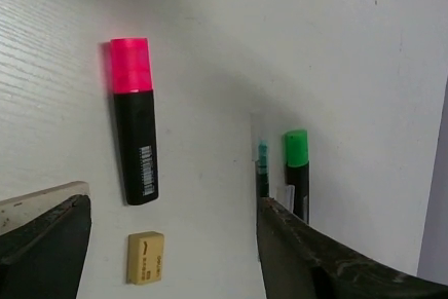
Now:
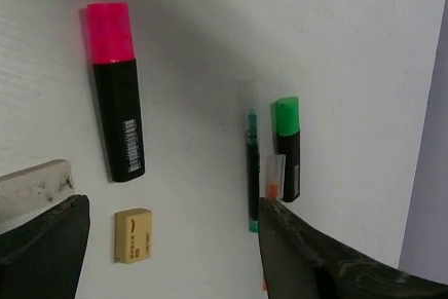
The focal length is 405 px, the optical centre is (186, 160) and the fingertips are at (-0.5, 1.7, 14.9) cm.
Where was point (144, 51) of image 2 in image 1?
[160, 85]
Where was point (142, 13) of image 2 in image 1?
[161, 49]
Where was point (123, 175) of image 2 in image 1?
[138, 198]
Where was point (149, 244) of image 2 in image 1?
[160, 266]
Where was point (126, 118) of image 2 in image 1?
[143, 144]
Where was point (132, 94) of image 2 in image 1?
[148, 122]
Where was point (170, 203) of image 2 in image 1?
[182, 229]
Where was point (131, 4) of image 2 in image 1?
[150, 40]
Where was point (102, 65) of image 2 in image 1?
[121, 94]
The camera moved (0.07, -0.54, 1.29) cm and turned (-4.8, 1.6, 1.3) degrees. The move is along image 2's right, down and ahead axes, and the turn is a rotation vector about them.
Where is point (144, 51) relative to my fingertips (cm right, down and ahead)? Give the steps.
Same point in image 1: (160, 85)
Lens distortion: small
Without the rotation = (160, 85) rotated by (4.8, -1.6, -1.3) degrees = (146, 50)
Parallax in x = 146 - 144 = 2 px, too small to triangulate
Depth ~ 26.1 cm
Right of the camera = (x - centre x) * depth / focal length = (144 - 186) * 26.1 / 405 = -2.7 cm
Down from the camera = (y - centre y) * depth / focal length = (51 - 160) * 26.1 / 405 = -7.0 cm
From the fingertips = (right, down, depth) - fingertips = (-2.7, -7.0, 26.1) - (-0.5, 1.7, 14.9) = (-2.2, -8.7, 11.2) cm
Is that point where the fingertips would close? no
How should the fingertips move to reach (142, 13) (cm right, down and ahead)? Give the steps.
Same point in image 1: (161, 49)
Lens distortion: small
Without the rotation = (161, 49) rotated by (4.8, -1.6, -1.3) degrees = (146, 12)
Parallax in x = 146 - 142 = 4 px, too small to triangulate
Depth ~ 25.5 cm
Right of the camera = (x - centre x) * depth / focal length = (142 - 186) * 25.5 / 405 = -2.8 cm
Down from the camera = (y - centre y) * depth / focal length = (13 - 160) * 25.5 / 405 = -9.3 cm
From the fingertips = (right, down, depth) - fingertips = (-2.8, -9.3, 25.5) - (-0.5, 1.7, 14.9) = (-2.3, -11.0, 10.6) cm
Is that point where the fingertips would close? no
